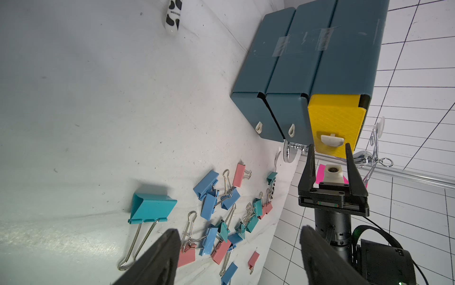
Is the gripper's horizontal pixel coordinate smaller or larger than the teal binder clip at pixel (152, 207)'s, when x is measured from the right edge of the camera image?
smaller
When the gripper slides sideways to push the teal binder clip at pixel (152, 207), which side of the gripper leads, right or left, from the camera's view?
left
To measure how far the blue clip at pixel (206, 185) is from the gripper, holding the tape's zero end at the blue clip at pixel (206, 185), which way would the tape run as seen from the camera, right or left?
right
